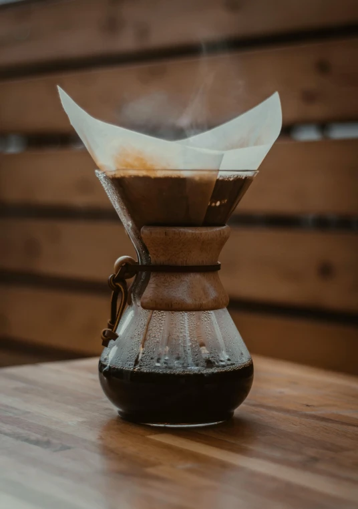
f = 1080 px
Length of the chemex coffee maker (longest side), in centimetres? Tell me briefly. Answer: Probably 24.0 cm.
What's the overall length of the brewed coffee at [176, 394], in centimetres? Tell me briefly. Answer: Best guess, 11.9 cm.
